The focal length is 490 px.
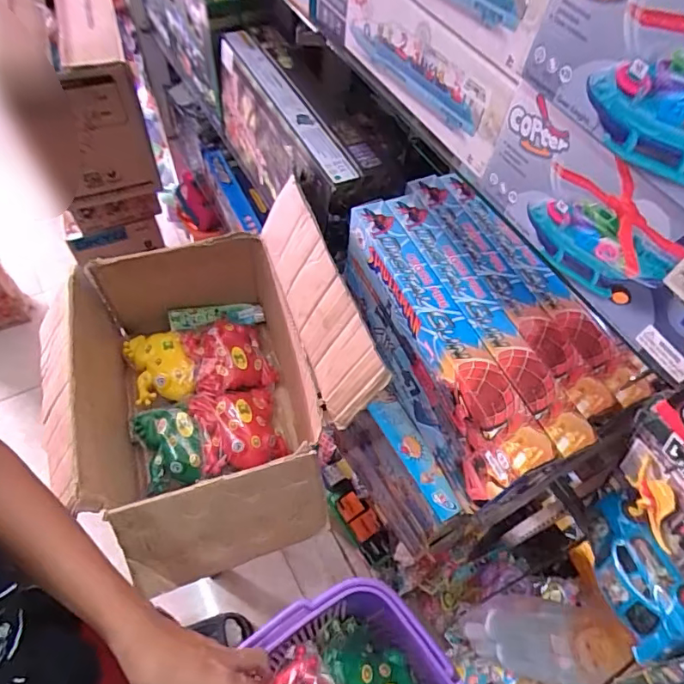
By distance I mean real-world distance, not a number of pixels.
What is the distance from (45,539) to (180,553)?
224mm

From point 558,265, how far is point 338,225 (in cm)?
44.2

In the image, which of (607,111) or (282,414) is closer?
(607,111)

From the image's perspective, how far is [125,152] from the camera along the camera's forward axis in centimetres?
122.0

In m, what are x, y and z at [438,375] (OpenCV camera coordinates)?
(0.118, 0.040, 0.596)

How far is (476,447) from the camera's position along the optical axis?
0.56 m

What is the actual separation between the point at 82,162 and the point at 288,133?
75.1 centimetres

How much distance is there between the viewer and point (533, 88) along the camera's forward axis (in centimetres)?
31.9

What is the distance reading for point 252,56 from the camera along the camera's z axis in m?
0.86

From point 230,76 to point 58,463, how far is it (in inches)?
27.50

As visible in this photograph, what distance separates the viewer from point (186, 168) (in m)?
1.63

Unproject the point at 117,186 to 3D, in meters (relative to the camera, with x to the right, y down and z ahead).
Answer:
(-0.588, -0.408, 1.281)

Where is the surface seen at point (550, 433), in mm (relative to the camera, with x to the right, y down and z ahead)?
(219, 96, 515)

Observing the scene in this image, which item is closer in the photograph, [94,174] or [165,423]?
[165,423]

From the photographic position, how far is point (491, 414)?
525 millimetres

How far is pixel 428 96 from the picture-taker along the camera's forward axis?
1.394ft

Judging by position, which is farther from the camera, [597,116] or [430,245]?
[430,245]

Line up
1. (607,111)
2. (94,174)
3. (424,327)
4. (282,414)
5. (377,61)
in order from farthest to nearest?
(94,174) → (282,414) → (424,327) → (377,61) → (607,111)

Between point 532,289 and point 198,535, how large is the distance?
0.53m

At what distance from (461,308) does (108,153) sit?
1.04m

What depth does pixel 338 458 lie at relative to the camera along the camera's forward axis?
1.35 meters

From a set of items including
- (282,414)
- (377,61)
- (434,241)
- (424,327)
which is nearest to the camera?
(377,61)

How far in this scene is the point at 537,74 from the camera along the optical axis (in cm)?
30.8
